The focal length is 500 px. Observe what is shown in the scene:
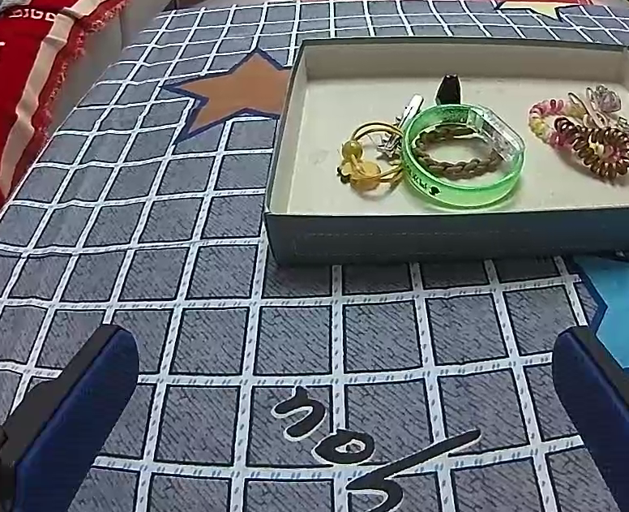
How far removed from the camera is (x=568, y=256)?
9.61 inches

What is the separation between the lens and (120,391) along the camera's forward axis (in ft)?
0.336

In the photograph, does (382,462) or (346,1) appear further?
(346,1)

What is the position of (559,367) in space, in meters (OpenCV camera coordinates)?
(0.056, 0.027, 0.104)

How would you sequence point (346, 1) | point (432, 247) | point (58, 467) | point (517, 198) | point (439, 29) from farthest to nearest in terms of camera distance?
point (346, 1) > point (439, 29) > point (517, 198) > point (432, 247) > point (58, 467)

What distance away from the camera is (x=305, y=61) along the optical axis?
1.257ft

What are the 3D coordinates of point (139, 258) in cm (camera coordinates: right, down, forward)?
(-9.9, 0.3, 27.1)

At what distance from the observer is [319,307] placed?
0.785 ft

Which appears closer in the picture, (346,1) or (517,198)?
(517,198)

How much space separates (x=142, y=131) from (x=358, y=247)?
0.724ft

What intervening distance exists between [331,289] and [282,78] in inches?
9.16

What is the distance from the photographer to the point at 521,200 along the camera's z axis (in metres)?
0.272

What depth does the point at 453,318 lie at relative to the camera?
8.95 inches

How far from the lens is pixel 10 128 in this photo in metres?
0.858

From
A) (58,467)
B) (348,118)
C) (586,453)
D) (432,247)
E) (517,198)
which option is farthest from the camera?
(348,118)

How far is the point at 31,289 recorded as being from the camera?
0.261 m

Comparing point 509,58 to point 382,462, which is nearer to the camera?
point 382,462

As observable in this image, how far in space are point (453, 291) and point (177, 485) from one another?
0.154 meters

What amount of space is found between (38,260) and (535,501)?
29.1cm

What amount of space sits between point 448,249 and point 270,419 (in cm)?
11.8

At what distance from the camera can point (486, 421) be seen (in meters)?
0.190

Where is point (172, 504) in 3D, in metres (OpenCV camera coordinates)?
(-0.057, 0.100, 0.176)

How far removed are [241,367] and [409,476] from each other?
8.7 cm
